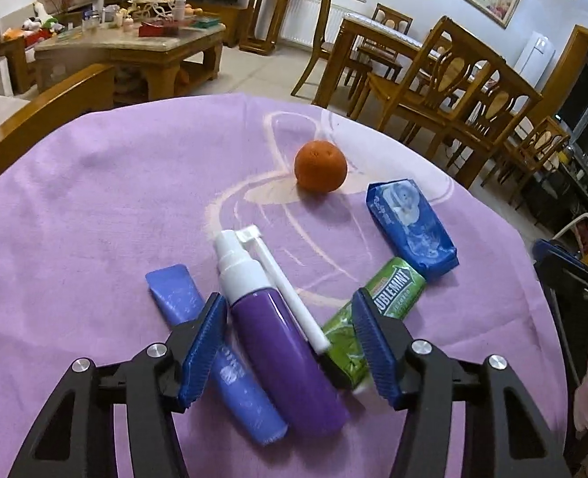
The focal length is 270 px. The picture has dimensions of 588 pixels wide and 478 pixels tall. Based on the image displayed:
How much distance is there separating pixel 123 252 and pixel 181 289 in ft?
0.132

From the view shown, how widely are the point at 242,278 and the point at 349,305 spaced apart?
2.14 inches

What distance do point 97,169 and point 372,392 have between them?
210 mm

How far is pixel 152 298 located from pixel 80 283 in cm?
4.2

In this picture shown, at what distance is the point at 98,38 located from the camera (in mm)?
975

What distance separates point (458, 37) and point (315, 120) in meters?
1.218

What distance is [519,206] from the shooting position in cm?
220.3

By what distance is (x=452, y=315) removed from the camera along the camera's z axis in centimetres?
16.0

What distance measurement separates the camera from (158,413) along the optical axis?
0.048 metres

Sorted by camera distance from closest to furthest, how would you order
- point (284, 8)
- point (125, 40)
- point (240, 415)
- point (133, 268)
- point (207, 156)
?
point (240, 415)
point (133, 268)
point (207, 156)
point (125, 40)
point (284, 8)

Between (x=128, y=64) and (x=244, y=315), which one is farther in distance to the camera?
(x=128, y=64)

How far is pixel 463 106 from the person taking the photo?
1.162m

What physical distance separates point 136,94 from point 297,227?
5.543 ft

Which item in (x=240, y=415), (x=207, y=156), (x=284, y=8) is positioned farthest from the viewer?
(x=284, y=8)

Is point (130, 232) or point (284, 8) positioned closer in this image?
point (130, 232)

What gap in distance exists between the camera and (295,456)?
0.092 metres

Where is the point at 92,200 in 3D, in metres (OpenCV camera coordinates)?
(-0.121, -0.022, 0.131)

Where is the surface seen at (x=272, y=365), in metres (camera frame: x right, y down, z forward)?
(-0.008, 0.049, 0.098)

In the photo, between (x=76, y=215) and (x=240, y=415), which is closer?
(x=240, y=415)

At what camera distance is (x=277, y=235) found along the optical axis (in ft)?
0.522

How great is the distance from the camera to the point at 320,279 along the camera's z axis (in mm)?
151

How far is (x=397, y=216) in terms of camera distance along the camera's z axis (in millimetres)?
180

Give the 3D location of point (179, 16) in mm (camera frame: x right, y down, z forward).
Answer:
(-701, -1367, 1152)
